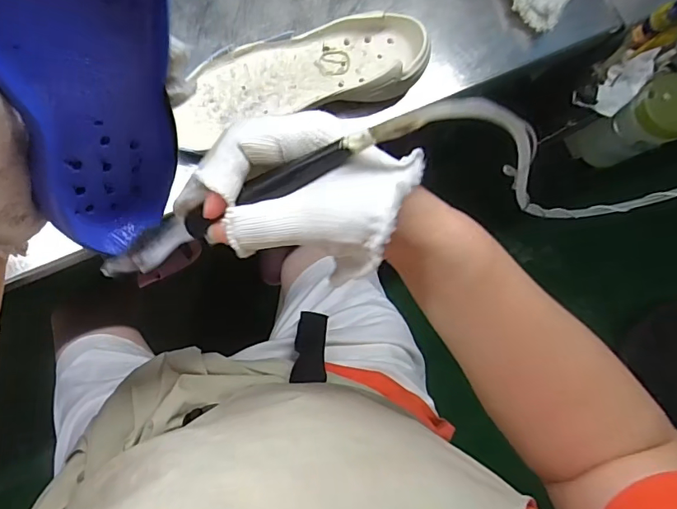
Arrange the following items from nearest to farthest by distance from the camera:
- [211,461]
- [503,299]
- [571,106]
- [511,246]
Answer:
[211,461] → [503,299] → [571,106] → [511,246]

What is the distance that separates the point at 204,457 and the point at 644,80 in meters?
0.695

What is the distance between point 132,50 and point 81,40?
0.024 metres

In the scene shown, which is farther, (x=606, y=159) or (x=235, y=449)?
(x=606, y=159)

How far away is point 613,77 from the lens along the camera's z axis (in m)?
0.666

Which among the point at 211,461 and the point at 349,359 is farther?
the point at 349,359

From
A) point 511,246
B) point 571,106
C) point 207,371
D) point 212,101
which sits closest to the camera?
point 207,371

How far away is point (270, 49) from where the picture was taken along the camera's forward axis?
0.488 m

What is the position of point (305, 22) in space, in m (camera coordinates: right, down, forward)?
(-0.040, -0.255, 0.523)

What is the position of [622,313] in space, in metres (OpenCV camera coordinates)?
(0.851, 0.181, 1.641)

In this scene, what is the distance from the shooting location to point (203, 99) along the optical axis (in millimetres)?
467

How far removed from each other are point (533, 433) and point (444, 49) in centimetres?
42.7

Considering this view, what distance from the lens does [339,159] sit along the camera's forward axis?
0.236 metres

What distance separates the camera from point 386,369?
51.6cm

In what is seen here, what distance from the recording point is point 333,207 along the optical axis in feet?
0.761

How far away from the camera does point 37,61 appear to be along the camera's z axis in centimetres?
18.0

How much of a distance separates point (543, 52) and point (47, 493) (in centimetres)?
67.0

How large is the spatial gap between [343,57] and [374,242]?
335 mm

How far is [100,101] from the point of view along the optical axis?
214mm

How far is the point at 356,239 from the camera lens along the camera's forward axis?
0.771 feet

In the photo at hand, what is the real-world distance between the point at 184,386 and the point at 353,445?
0.206 meters

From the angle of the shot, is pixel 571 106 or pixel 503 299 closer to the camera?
pixel 503 299

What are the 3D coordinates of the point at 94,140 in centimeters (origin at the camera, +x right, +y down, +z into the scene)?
(-12.5, -5.8, 22.5)
